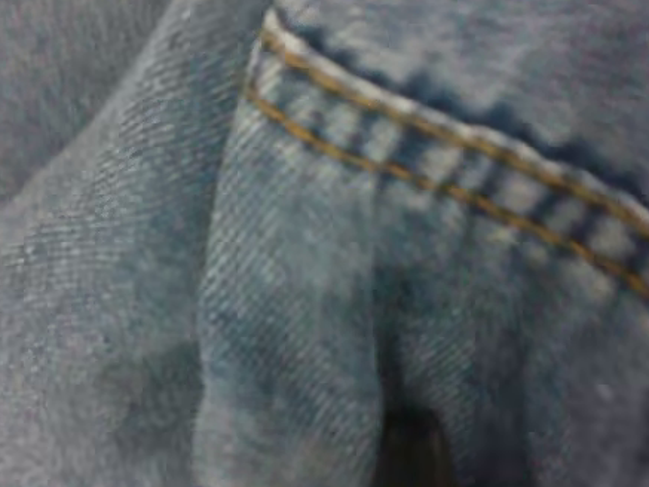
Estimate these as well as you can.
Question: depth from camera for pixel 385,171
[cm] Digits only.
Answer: 11.6

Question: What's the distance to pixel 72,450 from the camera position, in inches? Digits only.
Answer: 5.1

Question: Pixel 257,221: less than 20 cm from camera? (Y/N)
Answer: Y.

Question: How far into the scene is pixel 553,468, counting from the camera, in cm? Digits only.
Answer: 11.7

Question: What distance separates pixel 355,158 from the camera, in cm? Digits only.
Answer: 11.6

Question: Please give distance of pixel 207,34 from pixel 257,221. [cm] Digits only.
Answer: 2.7

